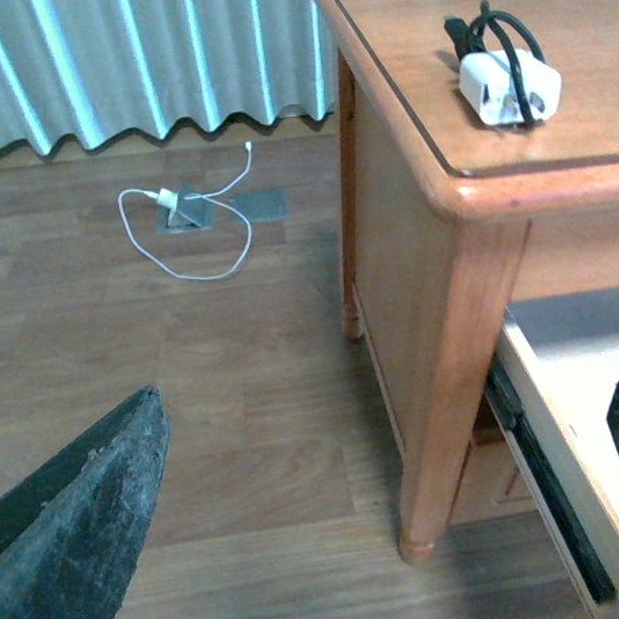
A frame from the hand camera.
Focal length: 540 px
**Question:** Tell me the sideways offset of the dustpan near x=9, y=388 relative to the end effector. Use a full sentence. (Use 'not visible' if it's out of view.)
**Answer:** not visible

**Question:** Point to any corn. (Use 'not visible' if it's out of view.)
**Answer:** not visible

